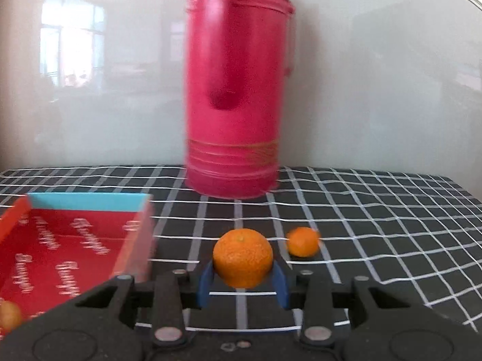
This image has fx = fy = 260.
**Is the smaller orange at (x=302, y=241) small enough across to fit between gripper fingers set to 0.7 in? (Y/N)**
N

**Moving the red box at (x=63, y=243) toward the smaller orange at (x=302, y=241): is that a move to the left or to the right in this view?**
right

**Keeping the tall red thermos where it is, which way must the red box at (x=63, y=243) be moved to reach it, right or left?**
right

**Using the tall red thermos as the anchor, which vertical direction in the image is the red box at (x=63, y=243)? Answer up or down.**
down

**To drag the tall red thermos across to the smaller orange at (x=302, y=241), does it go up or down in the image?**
down

